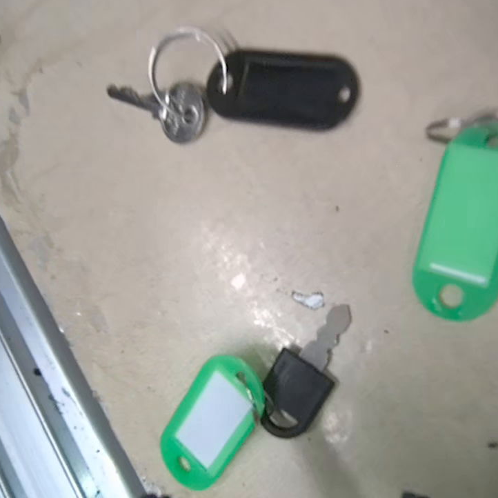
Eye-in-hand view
Prompt: I need the width of the green-tagged key at pixel x=214, y=419.
Response: 22 millimetres.

Prompt: How far does the green-tagged key at pixel x=214, y=419 extend at its longest?
Response: 42 millimetres.

Prompt: How far into the scene is the green-tagged key at pixel x=214, y=419, counting from the camera?
Response: 138 millimetres.

